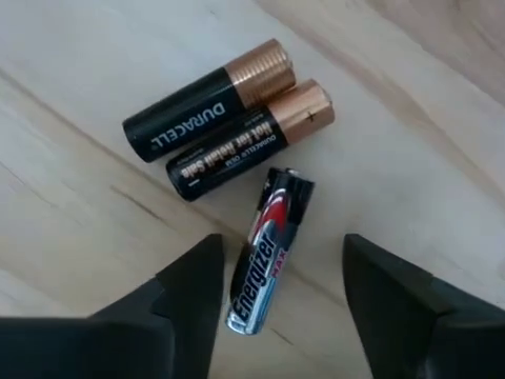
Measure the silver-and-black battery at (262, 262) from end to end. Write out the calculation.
Actual size ≈ 5.0 cm
Edges: (239, 333), (294, 170)
Size in the image = √((294 - 239)² + (333 - 170)²) = 172 px
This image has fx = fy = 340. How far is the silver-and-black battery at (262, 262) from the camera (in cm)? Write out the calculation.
Distance = focal length × actual size / size in the image = 340 × 5.0 / 172 = 9.9 cm
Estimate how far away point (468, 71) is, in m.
0.10
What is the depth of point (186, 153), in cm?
9.1
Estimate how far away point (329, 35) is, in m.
0.10
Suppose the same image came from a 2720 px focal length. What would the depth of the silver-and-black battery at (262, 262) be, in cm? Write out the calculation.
Distance = focal length × actual size / size in the image = 2720 × 5.0 / 172 = 79.1 cm
